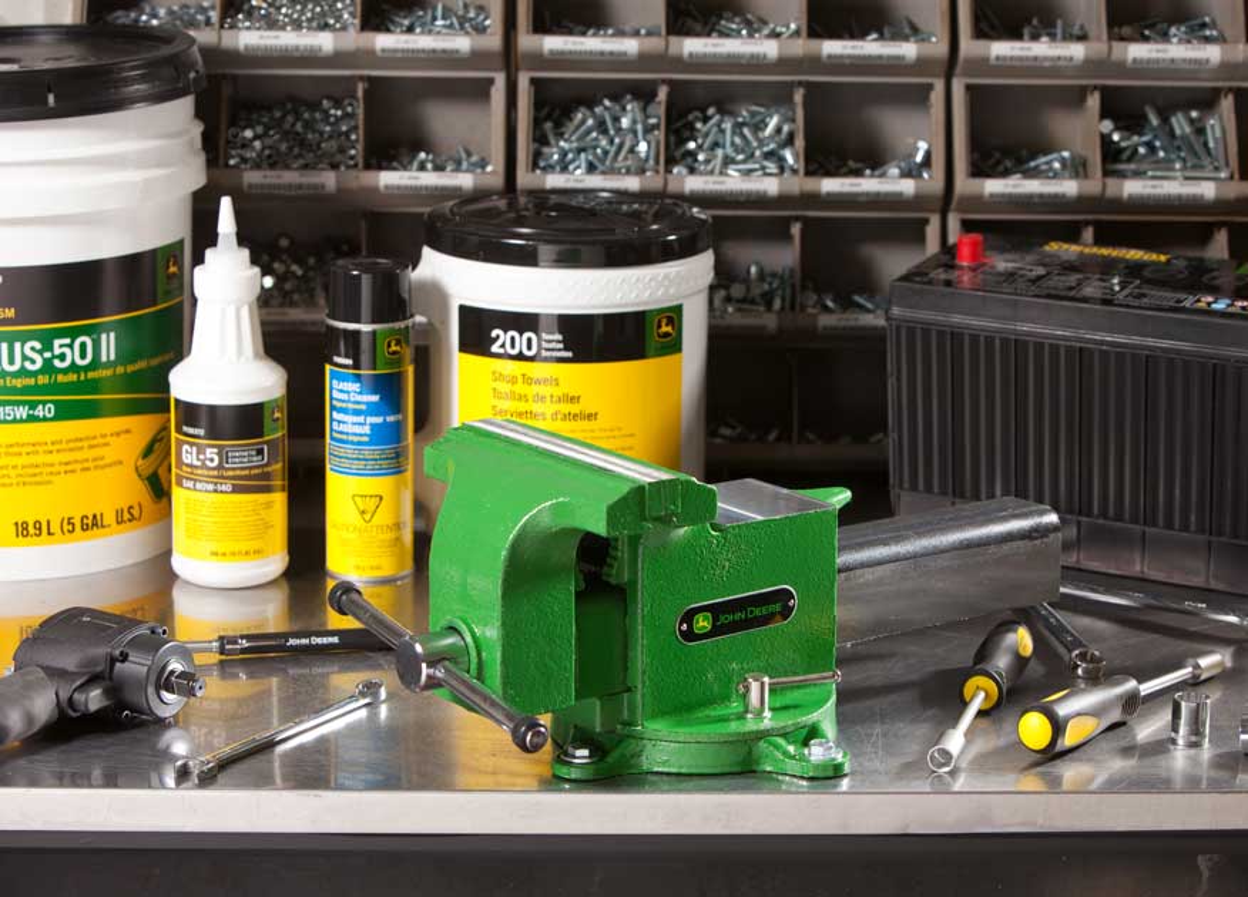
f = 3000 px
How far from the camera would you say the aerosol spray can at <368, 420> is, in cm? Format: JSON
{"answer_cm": 226.4}
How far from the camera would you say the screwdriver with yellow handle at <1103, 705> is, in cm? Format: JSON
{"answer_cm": 201.4}
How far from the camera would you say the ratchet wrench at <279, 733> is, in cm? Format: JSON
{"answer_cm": 201.5}
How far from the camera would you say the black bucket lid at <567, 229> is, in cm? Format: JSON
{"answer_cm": 226.8}
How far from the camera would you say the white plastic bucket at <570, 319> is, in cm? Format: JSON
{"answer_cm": 225.2}
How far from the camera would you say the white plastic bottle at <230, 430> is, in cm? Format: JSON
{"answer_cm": 223.1}
